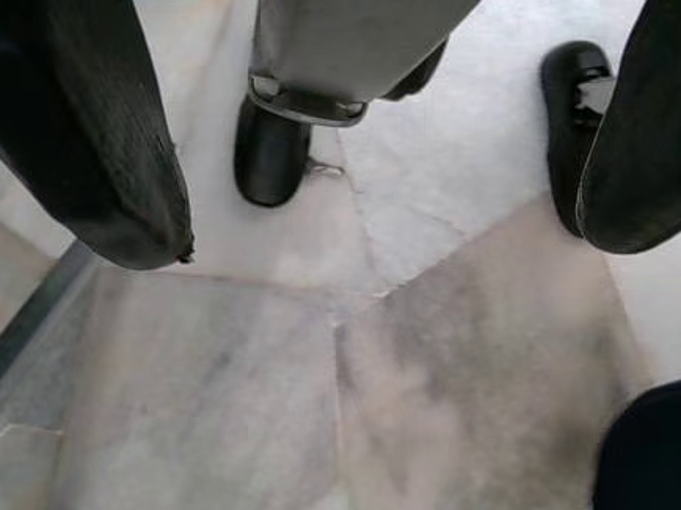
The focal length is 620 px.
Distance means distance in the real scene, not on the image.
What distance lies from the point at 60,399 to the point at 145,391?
79 mm

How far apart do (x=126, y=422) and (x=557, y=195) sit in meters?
0.475

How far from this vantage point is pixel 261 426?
60.6cm

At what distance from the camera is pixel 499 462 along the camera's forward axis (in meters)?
0.627

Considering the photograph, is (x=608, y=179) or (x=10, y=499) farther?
(x=10, y=499)

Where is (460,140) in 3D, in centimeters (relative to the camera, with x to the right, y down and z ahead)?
(11.9, -11.3, 63.0)

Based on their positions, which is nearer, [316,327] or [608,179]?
[608,179]

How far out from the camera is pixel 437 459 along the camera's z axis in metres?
0.621

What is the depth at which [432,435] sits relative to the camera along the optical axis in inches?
24.45

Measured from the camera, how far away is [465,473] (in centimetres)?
62.3

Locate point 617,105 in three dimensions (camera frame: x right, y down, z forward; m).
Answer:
(0.039, -0.021, 0.090)

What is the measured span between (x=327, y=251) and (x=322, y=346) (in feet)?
0.303

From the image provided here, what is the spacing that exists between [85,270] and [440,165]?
356 millimetres

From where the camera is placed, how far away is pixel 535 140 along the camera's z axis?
0.637m

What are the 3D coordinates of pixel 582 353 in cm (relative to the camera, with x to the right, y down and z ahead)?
(24.9, 10.2, 63.6)

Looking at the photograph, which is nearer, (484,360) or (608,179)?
(608,179)

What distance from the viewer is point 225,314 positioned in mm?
606

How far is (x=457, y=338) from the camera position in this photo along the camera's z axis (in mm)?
626

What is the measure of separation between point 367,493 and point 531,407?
18.8cm

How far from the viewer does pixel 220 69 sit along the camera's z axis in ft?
1.995

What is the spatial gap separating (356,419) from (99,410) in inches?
9.76
